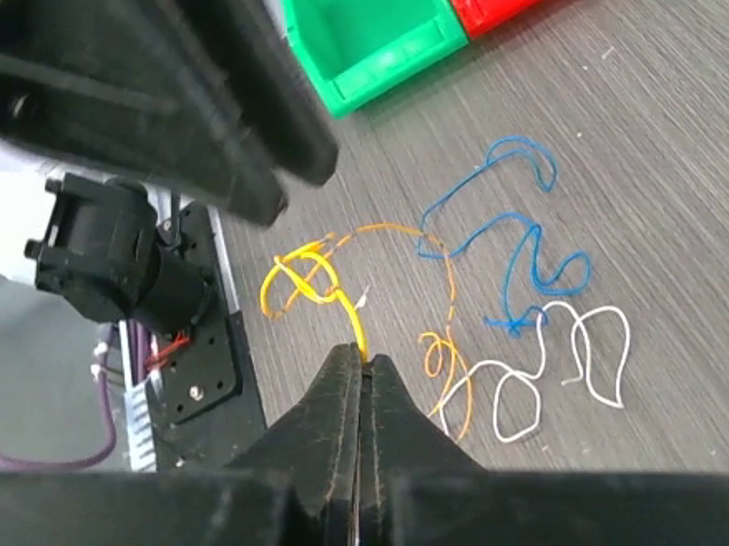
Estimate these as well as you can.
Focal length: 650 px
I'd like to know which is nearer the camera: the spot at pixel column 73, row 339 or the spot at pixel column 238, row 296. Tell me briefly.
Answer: Going with the spot at pixel column 238, row 296.
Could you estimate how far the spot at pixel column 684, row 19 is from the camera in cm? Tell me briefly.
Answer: About 43.2 cm from the camera.
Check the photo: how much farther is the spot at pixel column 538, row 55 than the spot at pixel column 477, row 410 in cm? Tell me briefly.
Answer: Close to 8.7 cm.
